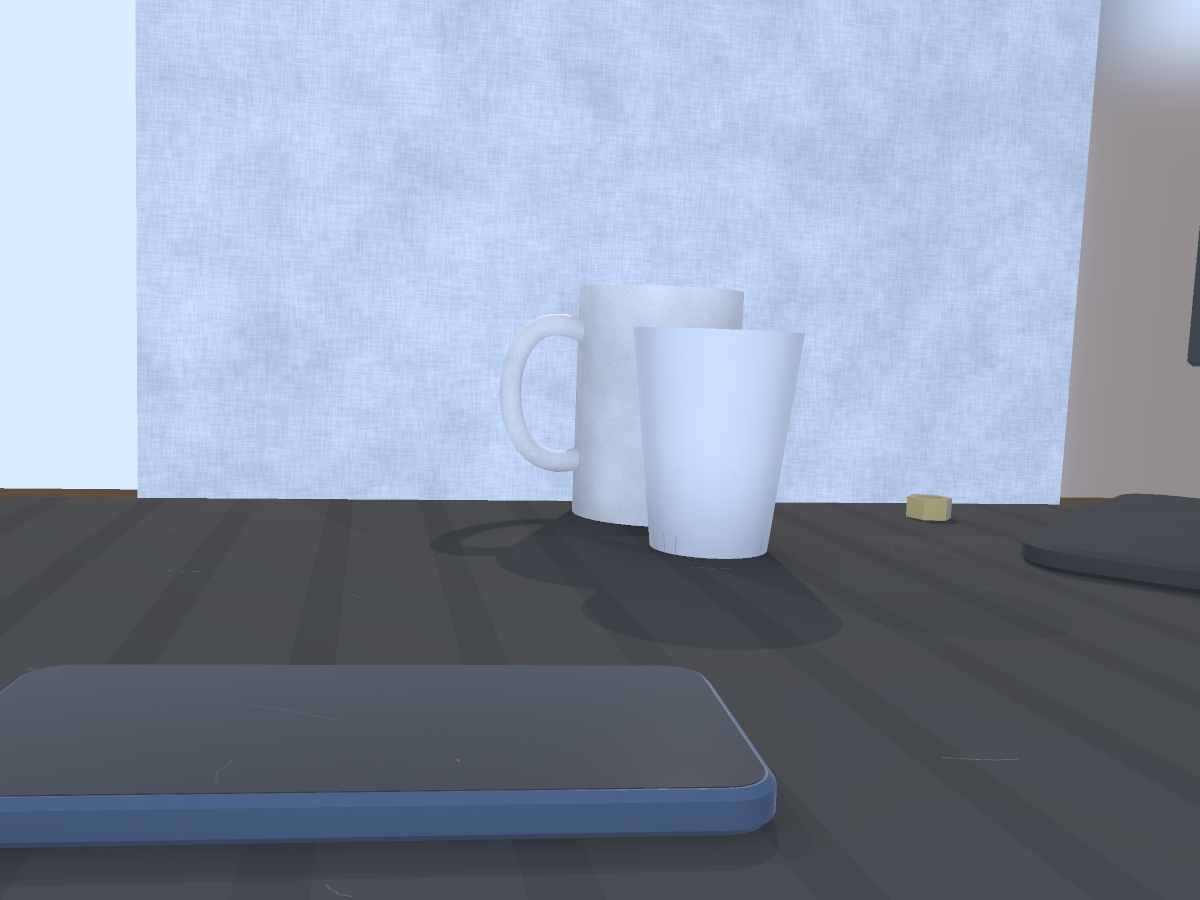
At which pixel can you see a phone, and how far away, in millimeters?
(370, 755), 186 millimeters

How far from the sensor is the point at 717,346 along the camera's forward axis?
39.3cm

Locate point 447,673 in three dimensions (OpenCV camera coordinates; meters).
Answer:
(-0.033, 0.048, 0.233)

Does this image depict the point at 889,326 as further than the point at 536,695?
Yes

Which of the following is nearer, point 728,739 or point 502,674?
point 728,739

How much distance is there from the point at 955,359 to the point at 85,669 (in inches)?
33.37

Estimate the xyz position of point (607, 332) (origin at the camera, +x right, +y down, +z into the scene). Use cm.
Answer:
(0.3, -5.2, 47.6)

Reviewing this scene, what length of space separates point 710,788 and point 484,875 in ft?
0.130

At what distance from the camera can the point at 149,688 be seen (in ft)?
0.708

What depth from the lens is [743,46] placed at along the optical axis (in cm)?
88.2

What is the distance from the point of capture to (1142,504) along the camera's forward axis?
0.537m

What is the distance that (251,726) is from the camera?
19.7 cm

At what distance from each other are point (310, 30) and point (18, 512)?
49.9cm

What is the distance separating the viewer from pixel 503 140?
2.790 feet

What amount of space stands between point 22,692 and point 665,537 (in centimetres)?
24.9

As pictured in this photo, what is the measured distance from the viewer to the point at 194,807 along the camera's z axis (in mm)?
167

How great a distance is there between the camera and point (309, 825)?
169 millimetres

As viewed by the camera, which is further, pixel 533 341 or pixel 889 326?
pixel 889 326
